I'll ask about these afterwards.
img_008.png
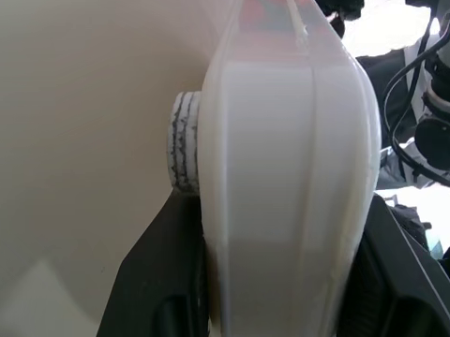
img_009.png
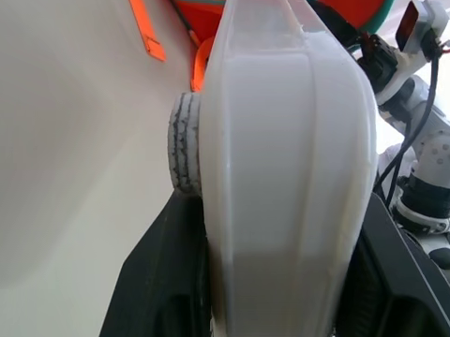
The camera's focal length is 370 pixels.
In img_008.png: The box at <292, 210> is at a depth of 5.8 centimeters.
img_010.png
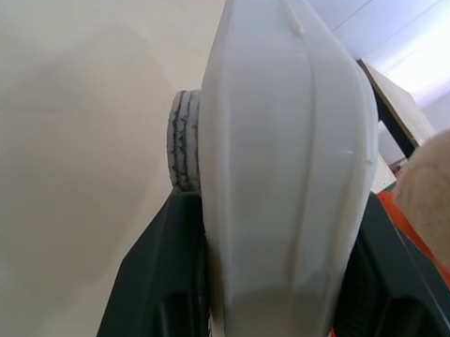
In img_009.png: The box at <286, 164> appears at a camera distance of 5.4 centimeters.
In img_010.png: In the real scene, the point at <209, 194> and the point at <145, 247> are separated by 1.5 centimeters, point to point.
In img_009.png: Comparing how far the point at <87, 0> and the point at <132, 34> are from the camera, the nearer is the point at <87, 0>.
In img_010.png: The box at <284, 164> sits 5.7 centimeters from the camera.
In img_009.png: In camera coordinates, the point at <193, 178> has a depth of 6.6 centimeters.
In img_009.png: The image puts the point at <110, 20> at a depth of 24.3 centimeters.
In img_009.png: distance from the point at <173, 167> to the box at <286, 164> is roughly 2.3 centimeters
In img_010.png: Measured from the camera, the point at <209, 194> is 6.1 centimeters away.
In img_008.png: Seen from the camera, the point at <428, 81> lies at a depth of 32.5 centimeters.
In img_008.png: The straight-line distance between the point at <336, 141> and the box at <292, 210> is 1.3 centimeters.
